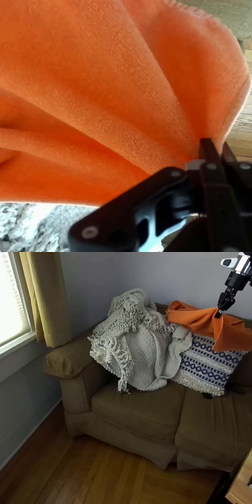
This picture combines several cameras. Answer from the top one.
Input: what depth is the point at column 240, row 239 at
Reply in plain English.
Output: Somewhere near 0.069 m.
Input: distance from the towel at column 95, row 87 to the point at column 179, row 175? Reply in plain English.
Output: It comes to 0.100 m.
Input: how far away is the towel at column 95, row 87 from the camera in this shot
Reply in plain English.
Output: The towel at column 95, row 87 sits about 0.189 m away.
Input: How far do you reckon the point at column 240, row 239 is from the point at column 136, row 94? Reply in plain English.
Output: Looks like 0.125 m.
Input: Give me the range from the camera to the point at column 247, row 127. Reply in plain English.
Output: The camera is 1.289 m from the point at column 247, row 127.
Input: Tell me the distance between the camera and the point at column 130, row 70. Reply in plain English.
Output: It's about 0.180 m away.
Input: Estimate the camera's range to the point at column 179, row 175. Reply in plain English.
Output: 0.116 m or so.
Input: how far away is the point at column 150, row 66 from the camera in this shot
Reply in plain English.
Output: Somewhere near 0.179 m.
